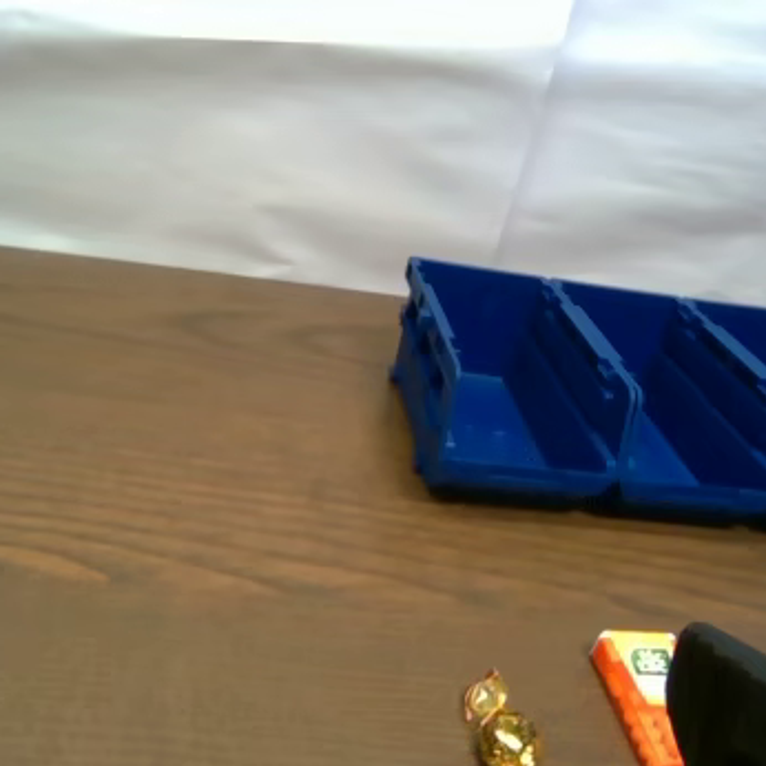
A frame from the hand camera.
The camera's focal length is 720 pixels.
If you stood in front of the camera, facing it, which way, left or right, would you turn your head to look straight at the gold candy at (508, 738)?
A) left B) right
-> A
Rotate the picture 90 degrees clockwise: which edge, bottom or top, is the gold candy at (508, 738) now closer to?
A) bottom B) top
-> A
